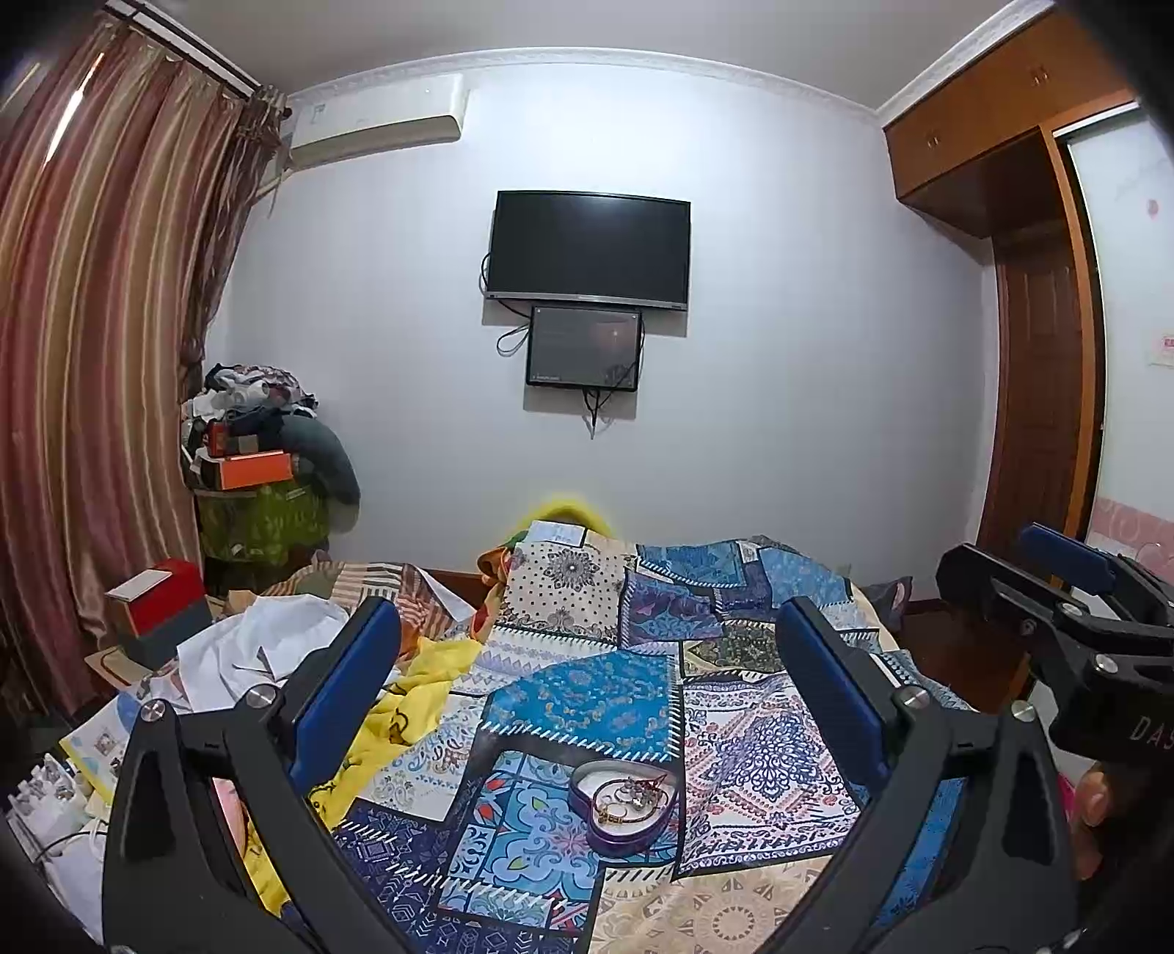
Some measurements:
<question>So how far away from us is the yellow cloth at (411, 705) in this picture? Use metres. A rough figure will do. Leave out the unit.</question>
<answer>0.51</answer>
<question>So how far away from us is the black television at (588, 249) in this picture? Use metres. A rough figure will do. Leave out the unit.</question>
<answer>1.48</answer>
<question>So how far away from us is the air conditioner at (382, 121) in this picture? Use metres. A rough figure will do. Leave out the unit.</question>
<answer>1.29</answer>
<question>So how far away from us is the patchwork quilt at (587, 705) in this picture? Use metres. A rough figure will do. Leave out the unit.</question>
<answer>0.48</answer>
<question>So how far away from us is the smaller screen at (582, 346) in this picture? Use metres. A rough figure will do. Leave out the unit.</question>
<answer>1.53</answer>
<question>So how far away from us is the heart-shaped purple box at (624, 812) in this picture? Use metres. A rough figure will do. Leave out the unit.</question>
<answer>0.31</answer>
